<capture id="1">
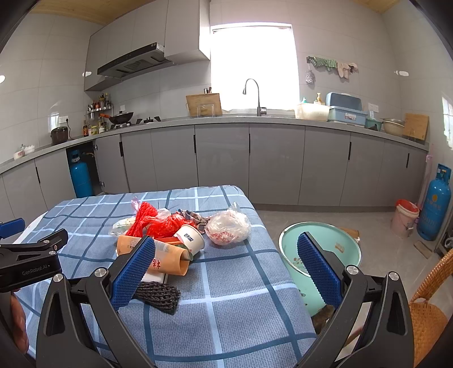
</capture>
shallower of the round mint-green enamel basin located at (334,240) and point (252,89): The round mint-green enamel basin located at (334,240)
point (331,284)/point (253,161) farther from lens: Point (253,161)
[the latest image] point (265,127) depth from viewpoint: 121 cm
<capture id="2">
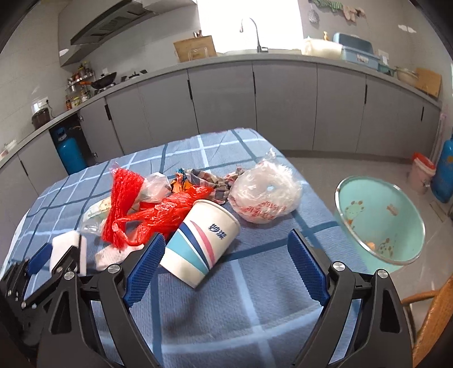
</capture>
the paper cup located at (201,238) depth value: 17 cm
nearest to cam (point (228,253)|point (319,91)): Point (228,253)
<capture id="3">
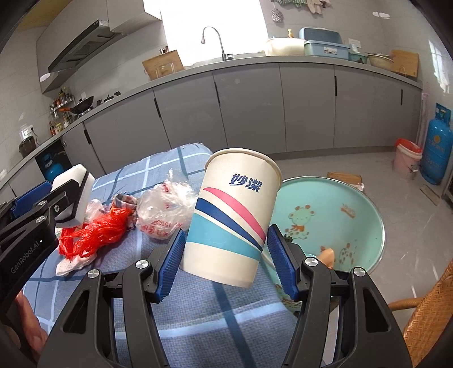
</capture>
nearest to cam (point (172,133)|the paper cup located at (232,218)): The paper cup located at (232,218)
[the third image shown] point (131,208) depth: 28 cm
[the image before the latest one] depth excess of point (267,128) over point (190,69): 20 cm
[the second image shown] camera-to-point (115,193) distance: 20 cm
